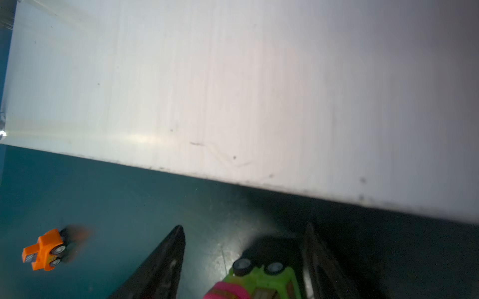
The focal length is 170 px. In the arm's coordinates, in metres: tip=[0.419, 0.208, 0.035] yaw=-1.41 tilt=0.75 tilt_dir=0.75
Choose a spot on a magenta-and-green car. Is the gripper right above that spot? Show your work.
Magenta-and-green car: pixel (261, 279)
Spot straight below the gripper: (253, 220)
Offset right in the image ~ 0.010 m
Offset up in the image ~ -0.023 m
Image right, in the arm's axes = (cos(yaw), sin(yaw)) = (cos(-1.41), sin(-1.41)) = (0.160, -0.987)
Image up, in the arm's axes = (-sin(yaw), cos(yaw)) = (0.987, 0.160)
Move = offset right * image right + offset up * image up = 0.010 * (0.160, -0.987) + (-0.023) * (0.987, 0.160) = (-0.021, -0.014) m
Goal = tip + move = (0.419, 0.208) + (-0.021, -0.014) = (0.398, 0.194) m
Distance to move = sqrt((-0.021)**2 + (-0.014)**2) = 0.025 m
Lined up (within 0.02 m)? 0.025 >= 0.02, so no
